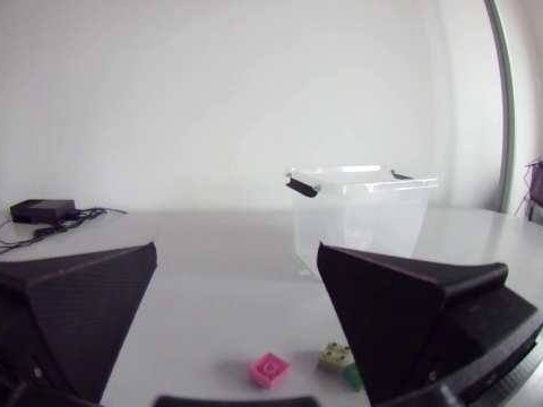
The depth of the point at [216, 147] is 756 millimeters.
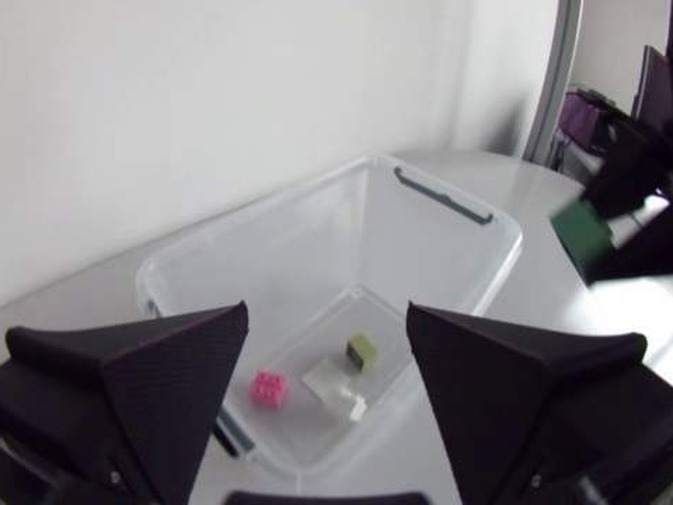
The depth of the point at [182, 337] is 71 millimeters.
